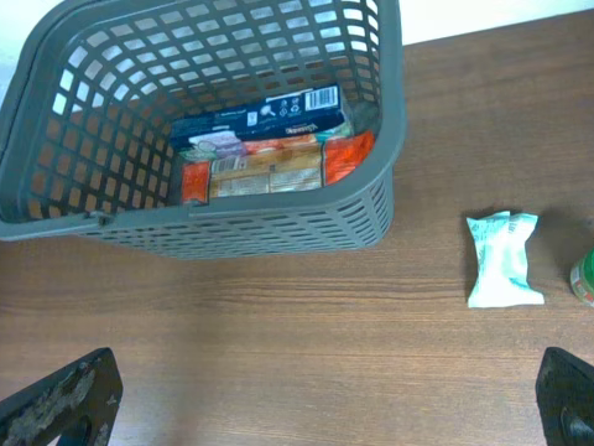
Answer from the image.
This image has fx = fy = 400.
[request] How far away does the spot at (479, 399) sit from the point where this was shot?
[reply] 451 millimeters
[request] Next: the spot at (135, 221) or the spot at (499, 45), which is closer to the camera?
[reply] the spot at (135, 221)
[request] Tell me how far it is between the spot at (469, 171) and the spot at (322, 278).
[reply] 256 millimeters
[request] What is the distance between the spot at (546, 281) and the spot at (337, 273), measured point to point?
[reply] 267 millimeters
